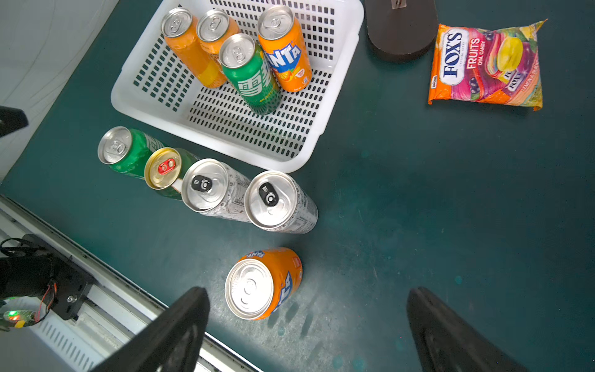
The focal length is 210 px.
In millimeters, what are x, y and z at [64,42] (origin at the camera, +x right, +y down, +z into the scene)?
(-592, -324, 517)

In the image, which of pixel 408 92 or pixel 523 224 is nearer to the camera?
pixel 523 224

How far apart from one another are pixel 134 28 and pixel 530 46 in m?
0.834

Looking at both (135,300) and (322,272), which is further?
(135,300)

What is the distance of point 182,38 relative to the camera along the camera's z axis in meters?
0.324

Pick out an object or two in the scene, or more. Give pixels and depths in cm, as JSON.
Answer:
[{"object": "orange can", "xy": [257, 286], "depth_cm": 21.6}]

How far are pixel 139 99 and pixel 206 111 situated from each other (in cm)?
10.8

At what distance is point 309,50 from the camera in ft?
1.304

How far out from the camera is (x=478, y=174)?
0.317m

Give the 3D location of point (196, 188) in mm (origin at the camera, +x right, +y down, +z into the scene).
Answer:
(-113, 6, 221)

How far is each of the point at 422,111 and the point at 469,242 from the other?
20.4 cm

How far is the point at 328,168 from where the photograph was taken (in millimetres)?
359

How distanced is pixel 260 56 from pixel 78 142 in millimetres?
484

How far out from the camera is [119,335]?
34.0 cm

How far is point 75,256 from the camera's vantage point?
1.270 feet

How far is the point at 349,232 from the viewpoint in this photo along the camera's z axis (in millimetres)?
327

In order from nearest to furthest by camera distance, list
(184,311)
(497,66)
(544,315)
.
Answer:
(184,311) → (544,315) → (497,66)

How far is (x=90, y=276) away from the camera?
1.217 ft
